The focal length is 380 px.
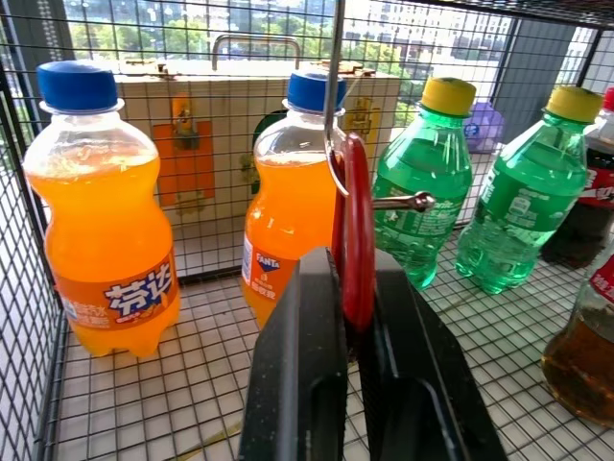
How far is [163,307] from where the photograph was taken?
0.726 ft

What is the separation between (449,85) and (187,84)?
0.192m

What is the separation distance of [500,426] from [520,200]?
0.500 feet

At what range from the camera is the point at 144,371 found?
219mm

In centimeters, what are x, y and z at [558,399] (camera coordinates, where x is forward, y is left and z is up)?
(23.3, -15.5, -10.4)

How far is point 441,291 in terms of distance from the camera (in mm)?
317

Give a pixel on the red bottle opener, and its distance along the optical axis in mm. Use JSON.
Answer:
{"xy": [356, 221], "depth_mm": 67}

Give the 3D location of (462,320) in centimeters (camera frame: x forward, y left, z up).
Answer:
(28.9, -11.8, -6.8)

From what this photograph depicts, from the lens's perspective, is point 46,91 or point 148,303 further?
point 148,303

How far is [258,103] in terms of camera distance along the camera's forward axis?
323mm

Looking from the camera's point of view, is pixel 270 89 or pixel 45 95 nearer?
pixel 45 95

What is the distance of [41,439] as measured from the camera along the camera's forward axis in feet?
0.594

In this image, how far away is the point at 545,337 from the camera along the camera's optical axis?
281 mm

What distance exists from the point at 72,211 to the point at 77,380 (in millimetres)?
101

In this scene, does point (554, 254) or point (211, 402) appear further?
point (554, 254)

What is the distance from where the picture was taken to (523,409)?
227 mm

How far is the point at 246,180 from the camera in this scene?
1.154ft
